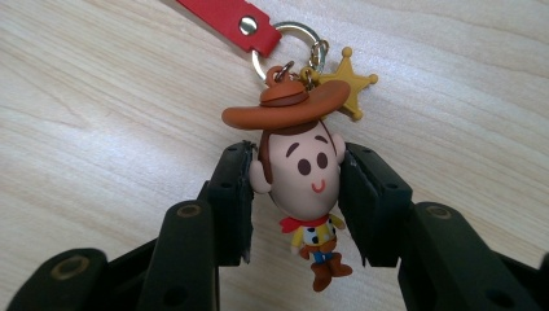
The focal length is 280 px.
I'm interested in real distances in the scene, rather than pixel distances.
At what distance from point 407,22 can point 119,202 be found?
0.149 metres

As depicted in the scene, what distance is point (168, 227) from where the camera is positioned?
0.062 m

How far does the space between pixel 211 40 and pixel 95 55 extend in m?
0.051

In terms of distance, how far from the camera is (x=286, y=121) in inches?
2.87

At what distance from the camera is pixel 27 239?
0.126m

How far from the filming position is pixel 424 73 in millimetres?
124

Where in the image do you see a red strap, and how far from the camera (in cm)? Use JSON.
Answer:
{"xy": [227, 20], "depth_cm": 11.5}

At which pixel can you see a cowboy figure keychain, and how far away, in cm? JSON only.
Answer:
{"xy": [302, 175], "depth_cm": 7.7}

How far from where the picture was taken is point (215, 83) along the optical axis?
0.401 feet

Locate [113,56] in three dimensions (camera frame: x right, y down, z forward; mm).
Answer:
(-69, -43, 121)

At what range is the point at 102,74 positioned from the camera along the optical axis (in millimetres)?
121

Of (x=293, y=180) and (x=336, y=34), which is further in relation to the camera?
(x=336, y=34)

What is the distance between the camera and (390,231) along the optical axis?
0.072 metres

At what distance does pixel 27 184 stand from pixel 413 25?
0.184m

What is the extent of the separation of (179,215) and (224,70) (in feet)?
0.248

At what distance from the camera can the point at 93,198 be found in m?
0.125

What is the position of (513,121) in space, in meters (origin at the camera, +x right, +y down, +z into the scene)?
(0.108, -0.015, 0.126)

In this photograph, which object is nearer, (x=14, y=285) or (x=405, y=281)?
(x=405, y=281)
